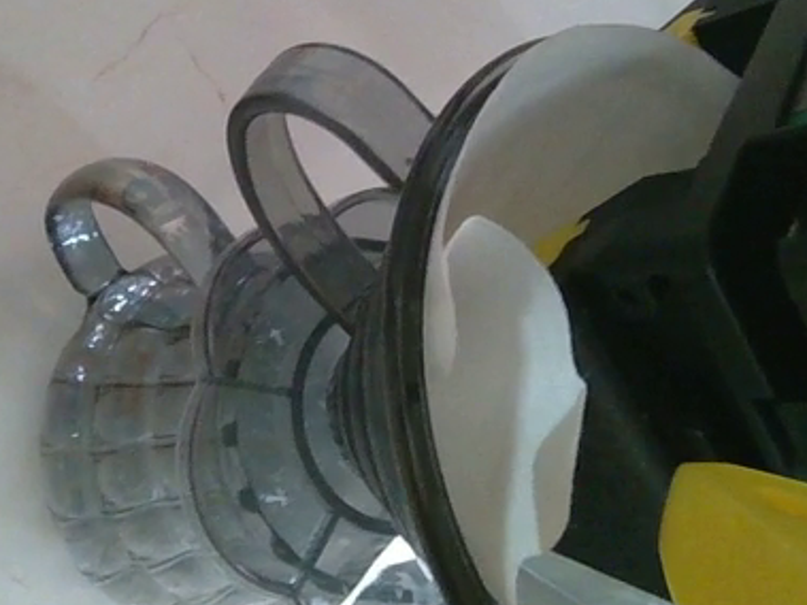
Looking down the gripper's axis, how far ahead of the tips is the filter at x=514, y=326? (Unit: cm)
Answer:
1.4 centimetres.
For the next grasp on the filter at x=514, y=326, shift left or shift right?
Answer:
Right.
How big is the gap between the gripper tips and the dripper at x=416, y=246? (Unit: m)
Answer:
0.032 metres.
